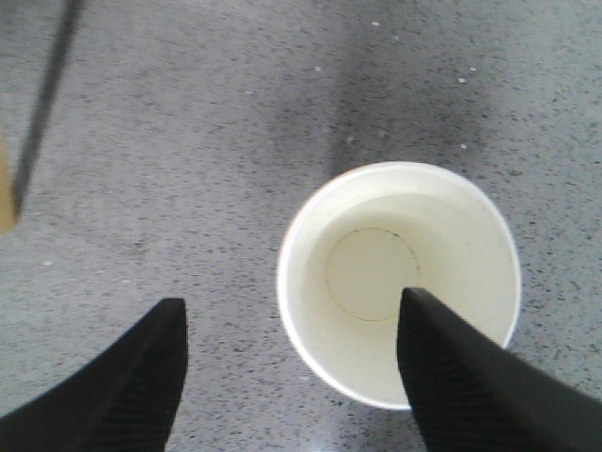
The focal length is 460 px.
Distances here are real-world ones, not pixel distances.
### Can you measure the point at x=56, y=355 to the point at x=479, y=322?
10.2 in

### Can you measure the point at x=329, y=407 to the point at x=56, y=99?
10.9 in

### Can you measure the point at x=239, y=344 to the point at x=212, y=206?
3.6 in

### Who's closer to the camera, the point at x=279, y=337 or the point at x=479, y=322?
The point at x=479, y=322

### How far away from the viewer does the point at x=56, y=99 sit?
13.0 in

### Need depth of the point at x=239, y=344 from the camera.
11.7 in

